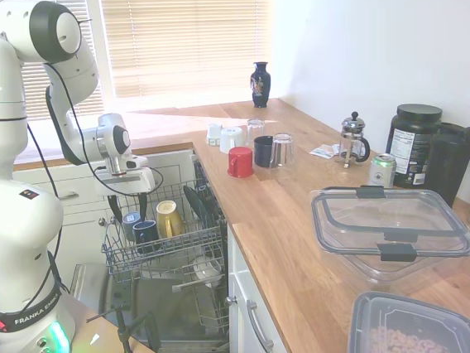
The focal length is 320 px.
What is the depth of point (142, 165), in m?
1.002
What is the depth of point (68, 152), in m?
0.892
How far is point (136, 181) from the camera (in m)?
1.014
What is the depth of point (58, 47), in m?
0.561
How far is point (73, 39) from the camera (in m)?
0.578
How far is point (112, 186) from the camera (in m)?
1.043
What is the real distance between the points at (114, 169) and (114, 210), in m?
0.153
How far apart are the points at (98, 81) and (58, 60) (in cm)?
18.8
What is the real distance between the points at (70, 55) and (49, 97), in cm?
23.0
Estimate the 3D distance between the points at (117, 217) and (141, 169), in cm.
20.0
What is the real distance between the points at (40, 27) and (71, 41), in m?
0.054
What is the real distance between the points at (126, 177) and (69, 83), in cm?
38.4
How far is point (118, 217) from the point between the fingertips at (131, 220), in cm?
4.4
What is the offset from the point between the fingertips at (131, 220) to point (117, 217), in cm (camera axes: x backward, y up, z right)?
-0.1, 0.8, -4.7
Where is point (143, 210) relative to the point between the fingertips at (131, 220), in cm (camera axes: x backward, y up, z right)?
2.6, 3.7, 4.3
